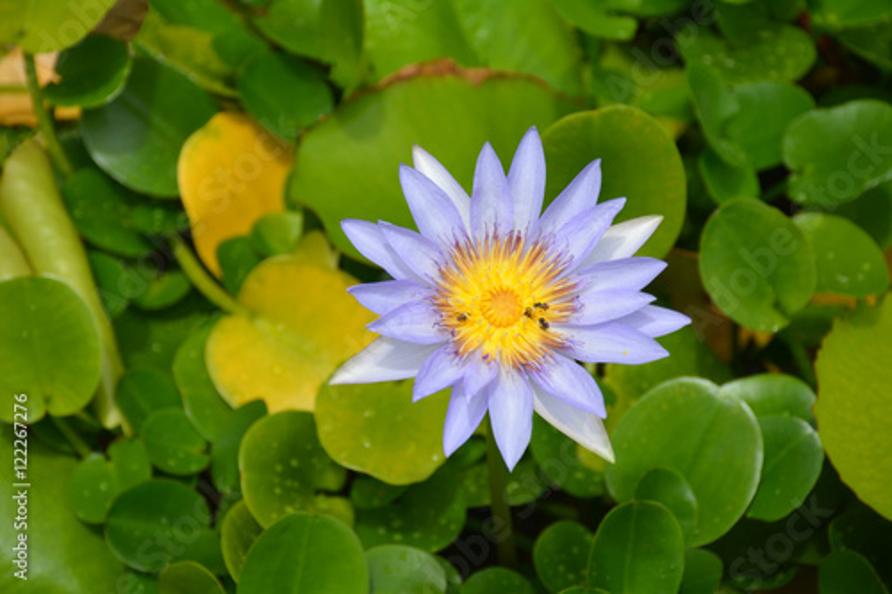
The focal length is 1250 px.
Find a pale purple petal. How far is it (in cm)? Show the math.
Position in the image: (609, 343)
Opposite edges: (552, 327), (668, 352)
Apparent size = √((668 - 552)² + (352 - 327)²) = 119 px
Actual size ≈ 3.8 cm
Depth = focal length · actual size / apparent size = 1250 · 3.8 / 119 = 39.9 cm
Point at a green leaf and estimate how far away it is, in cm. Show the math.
Position in the image: (404, 127)
Opposite edges: (289, 195), (543, 88)
Apparent size = √((543 - 289)² + (195 - 88)²) = 276 px
Actual size ≈ 11.3 cm
Depth = focal length · actual size / apparent size = 1250 · 11.3 / 276 = 51.2 cm
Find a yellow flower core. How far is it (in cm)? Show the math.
Position in the image: (503, 298)
Opposite edges: (441, 270), (559, 338)
Apparent size = √((559 - 441)² + (338 - 270)²) = 136 px
Actual size ≈ 4.5 cm
Depth = focal length · actual size / apparent size = 1250 · 4.5 / 136 = 41.4 cm
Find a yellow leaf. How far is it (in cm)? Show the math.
Position in the image: (288, 330)
Opposite edges: (232, 405), (336, 255)
Apparent size = √((336 - 232)² + (405 - 255)²) = 183 px
Actual size ≈ 7.7 cm
Depth = focal length · actual size / apparent size = 1250 · 7.7 / 183 = 52.6 cm
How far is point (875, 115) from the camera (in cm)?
52.9
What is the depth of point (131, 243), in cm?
56.3
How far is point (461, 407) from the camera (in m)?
0.39
